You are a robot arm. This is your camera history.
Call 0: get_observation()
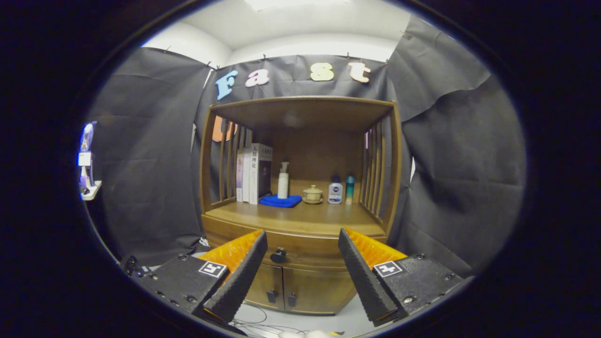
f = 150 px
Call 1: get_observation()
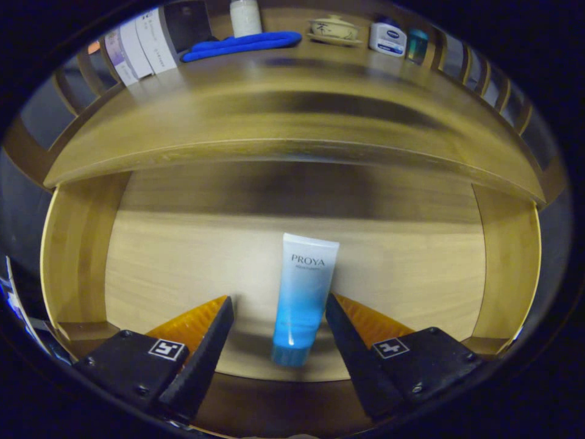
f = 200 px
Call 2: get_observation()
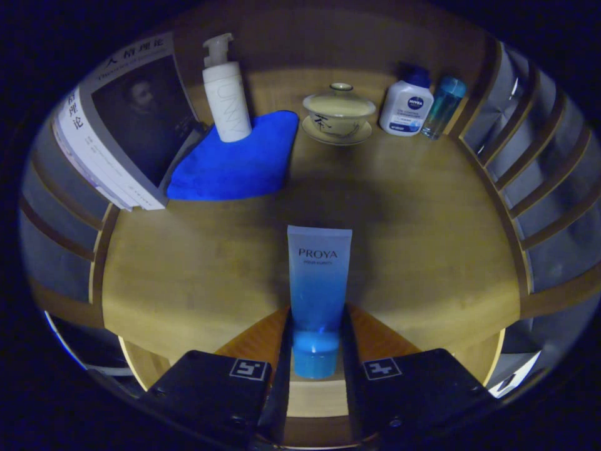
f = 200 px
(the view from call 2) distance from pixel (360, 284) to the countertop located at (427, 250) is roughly 7.7 cm
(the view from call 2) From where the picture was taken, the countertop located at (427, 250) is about 16.0 cm away.
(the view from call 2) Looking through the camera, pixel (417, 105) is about 17.6 cm away.
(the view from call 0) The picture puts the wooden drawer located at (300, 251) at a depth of 33.4 cm.
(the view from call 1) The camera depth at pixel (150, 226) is 17.7 cm.
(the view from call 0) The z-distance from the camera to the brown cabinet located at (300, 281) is 33.8 cm.
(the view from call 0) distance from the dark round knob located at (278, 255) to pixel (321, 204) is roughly 35.3 cm
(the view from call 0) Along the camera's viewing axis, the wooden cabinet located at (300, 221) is 42.4 cm out.
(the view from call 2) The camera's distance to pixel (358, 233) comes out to 17.4 cm.
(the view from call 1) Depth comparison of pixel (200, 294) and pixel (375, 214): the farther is pixel (375, 214).
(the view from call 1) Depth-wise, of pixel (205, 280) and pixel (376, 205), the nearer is pixel (205, 280).
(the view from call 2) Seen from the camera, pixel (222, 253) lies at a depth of 17.1 cm.
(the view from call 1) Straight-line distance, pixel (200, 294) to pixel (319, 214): 14.1 cm.
